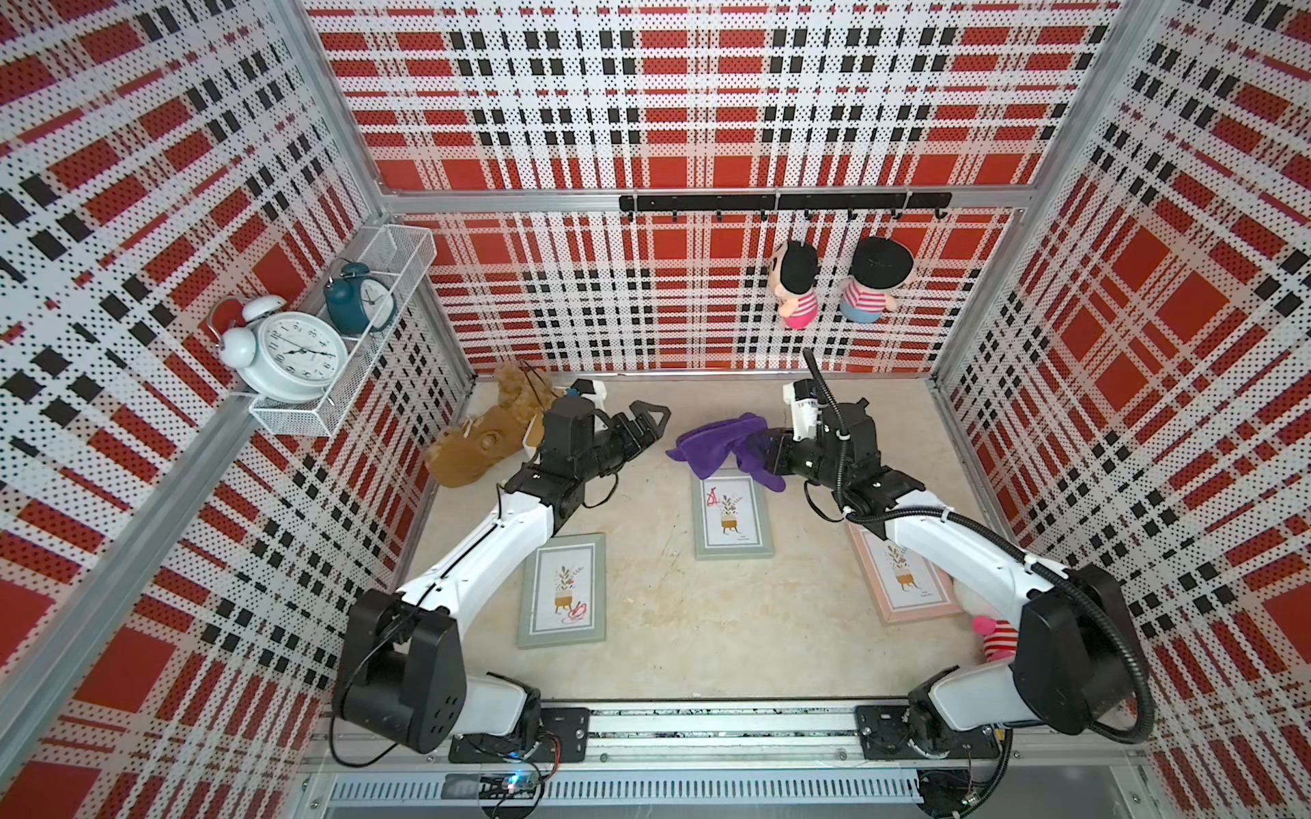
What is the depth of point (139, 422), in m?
0.52
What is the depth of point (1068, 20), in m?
0.73
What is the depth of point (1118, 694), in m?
0.43
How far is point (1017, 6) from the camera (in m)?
0.72
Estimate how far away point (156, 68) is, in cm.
54.3
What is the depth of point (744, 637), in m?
0.86
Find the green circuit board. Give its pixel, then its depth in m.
(517, 785), 0.705 m
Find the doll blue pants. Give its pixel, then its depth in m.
(878, 266), 0.941 m
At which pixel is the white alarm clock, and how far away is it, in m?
(280, 355), 0.626 m
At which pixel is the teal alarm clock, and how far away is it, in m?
(358, 302), 0.723 m
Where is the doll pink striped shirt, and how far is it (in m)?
(792, 271), 0.968 m
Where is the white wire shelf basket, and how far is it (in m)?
(400, 254), 0.922 m
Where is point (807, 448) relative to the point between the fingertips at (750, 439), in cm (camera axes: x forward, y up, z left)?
-10.6, -1.0, -7.0
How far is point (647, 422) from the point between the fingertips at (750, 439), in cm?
19.5
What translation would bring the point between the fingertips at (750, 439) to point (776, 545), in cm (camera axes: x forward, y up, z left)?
11.0, -20.5, -6.5
